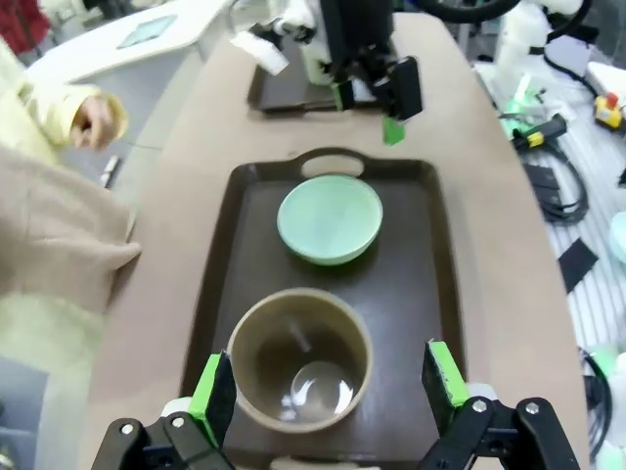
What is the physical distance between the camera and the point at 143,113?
2059 millimetres

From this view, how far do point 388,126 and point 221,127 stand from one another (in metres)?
0.353

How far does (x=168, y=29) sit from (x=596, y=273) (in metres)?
1.376

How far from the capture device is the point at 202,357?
36.1 centimetres

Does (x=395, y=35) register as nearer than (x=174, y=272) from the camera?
No

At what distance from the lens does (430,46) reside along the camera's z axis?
0.699 meters

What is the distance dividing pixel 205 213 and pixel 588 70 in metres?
1.218

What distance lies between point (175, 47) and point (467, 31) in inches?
75.49

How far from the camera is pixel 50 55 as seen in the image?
127.0cm

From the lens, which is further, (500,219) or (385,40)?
(500,219)

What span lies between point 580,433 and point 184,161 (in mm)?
676

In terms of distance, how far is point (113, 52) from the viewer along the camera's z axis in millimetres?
1006

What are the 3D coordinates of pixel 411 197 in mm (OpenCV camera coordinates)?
(133, -58, 459)

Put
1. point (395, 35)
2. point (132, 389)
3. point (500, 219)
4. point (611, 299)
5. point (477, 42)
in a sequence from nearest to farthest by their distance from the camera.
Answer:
point (132, 389), point (500, 219), point (611, 299), point (395, 35), point (477, 42)

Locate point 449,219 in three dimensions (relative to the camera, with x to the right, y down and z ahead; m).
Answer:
(0.179, -0.027, 0.437)

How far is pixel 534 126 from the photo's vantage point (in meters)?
0.726

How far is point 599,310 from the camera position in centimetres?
46.8

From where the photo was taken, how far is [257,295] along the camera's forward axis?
1.329ft

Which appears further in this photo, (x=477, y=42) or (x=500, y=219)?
(x=477, y=42)

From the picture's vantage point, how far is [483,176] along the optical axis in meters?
0.471

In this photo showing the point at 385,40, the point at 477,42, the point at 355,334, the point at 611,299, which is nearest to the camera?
the point at 355,334

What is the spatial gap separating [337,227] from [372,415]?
199 mm

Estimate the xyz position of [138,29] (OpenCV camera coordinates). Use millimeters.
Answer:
(-651, -793, 1060)
